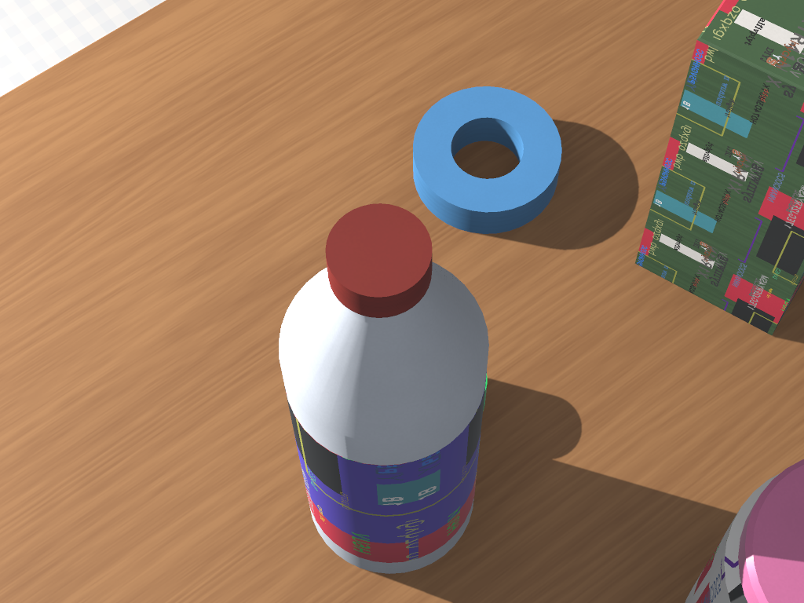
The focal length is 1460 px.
The distance between the lens and the bottle at (385, 392) is 17.3 inches.
The point at (450, 403) and the bottle at (385, 392) are 0.9 inches apart.
In the depth comparison of the point at (541, 156) and the point at (287, 342), the closer one is the point at (287, 342).
The image puts the point at (517, 222) at a depth of 25.3 inches.
Judging by eye, the point at (450, 403) is 17.7 inches from the camera.
From where the picture was taken, the point at (443, 498) is about 20.4 inches away.
Seen from the camera, the point at (703, 252) lies at a depth of 23.6 inches.
